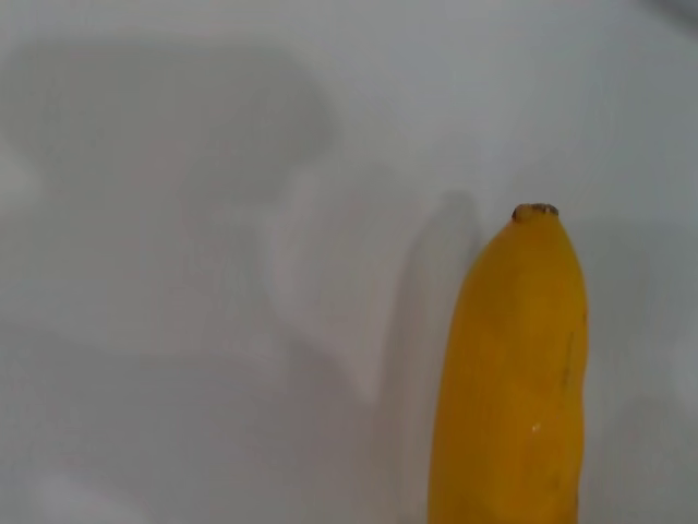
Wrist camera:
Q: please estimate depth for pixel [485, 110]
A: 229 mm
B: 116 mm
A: A
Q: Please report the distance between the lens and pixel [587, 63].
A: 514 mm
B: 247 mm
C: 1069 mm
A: B
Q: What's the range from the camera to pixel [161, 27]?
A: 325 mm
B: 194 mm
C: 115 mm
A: B
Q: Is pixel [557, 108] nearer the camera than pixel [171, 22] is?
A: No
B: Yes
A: A
